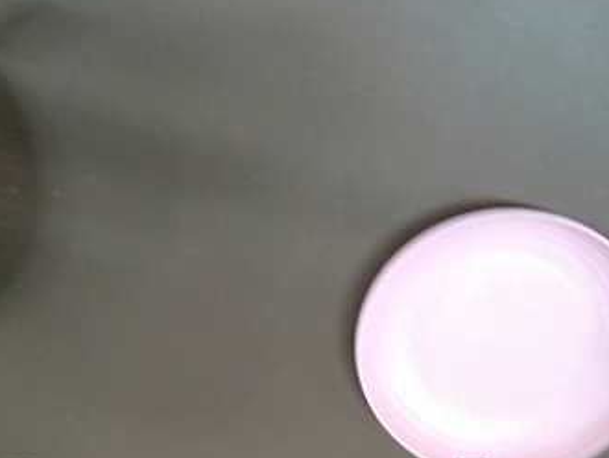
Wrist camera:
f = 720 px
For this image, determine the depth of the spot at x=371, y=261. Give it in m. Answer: approx. 0.490 metres
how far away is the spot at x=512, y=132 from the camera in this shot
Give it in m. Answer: approx. 0.456 metres
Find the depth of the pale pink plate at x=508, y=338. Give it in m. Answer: approx. 0.489 metres
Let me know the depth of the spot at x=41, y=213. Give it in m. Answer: approx. 0.505 metres
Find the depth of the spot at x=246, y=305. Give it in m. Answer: approx. 0.510 metres
